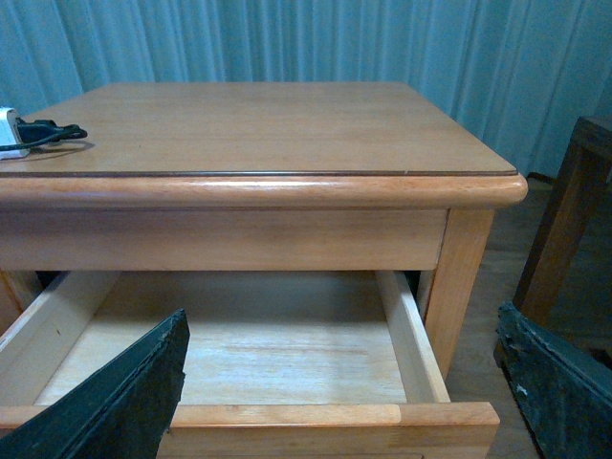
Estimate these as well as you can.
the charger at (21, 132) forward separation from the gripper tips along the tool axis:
22cm.
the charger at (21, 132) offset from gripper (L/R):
Left 23cm.
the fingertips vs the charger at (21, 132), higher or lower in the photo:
Lower.
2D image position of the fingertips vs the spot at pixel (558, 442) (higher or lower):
Higher.
